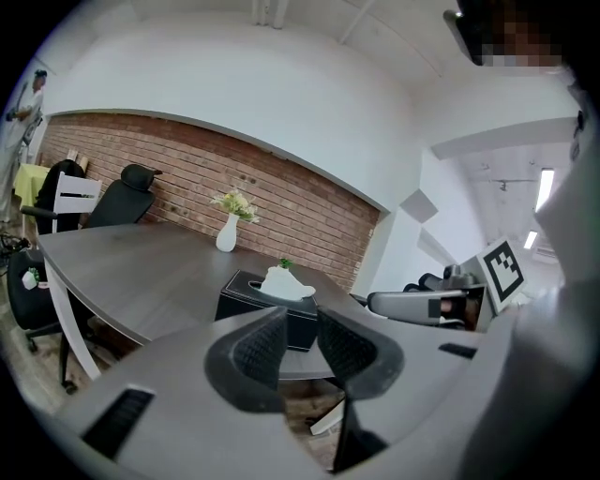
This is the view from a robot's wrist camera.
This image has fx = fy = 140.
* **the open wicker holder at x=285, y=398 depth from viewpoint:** Not in view
